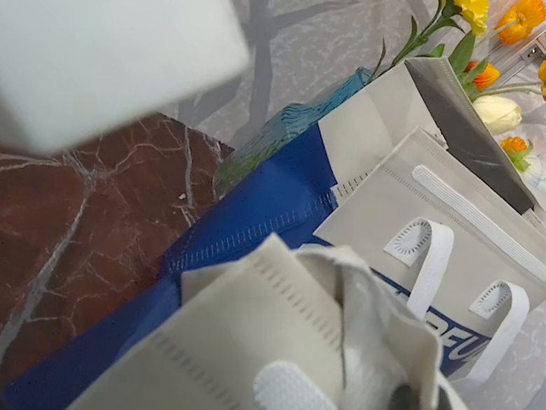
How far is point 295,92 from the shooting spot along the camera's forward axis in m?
0.624

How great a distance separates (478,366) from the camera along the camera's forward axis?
313 millimetres

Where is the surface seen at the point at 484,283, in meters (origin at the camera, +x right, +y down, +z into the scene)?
(0.144, 0.052, 0.309)

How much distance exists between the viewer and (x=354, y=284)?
0.111 metres

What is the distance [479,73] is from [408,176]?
24.5cm

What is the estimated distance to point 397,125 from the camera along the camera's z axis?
0.950ft

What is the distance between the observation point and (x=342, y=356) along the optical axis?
11.1 cm

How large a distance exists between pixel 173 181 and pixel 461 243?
30.7cm

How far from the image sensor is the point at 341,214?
27.1cm

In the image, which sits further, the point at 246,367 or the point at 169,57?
the point at 246,367

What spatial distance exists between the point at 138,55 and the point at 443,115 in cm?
25.2

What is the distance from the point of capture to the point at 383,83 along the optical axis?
291 mm

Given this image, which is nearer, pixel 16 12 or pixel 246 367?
pixel 16 12

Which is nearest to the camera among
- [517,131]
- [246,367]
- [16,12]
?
[16,12]

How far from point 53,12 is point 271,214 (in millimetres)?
298

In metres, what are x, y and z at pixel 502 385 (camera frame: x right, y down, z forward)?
(0.273, 0.204, 0.543)

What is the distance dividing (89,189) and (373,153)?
0.805 ft

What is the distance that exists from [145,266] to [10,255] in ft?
0.303

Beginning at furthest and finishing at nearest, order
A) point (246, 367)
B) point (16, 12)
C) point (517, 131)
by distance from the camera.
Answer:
point (517, 131), point (246, 367), point (16, 12)

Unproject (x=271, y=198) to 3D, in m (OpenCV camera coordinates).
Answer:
(0.002, -0.005, 0.354)

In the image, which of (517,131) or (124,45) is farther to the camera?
(517,131)

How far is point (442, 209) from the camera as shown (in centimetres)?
27.5

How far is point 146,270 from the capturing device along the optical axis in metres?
0.437
